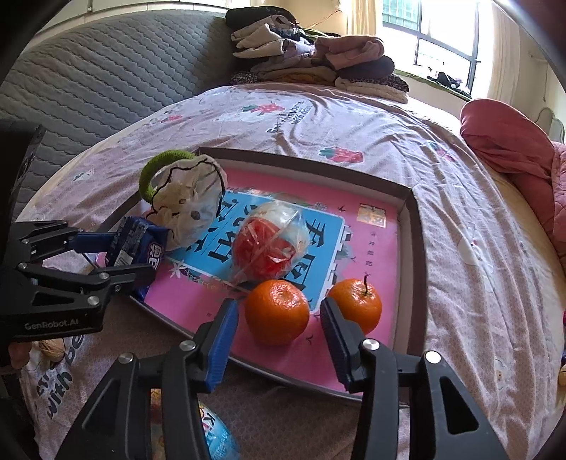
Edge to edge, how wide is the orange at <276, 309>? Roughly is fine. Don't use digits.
thirty-nine millimetres
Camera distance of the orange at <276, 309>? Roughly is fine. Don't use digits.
one hundred twenty millimetres
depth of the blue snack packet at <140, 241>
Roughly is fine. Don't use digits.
one hundred forty-five millimetres
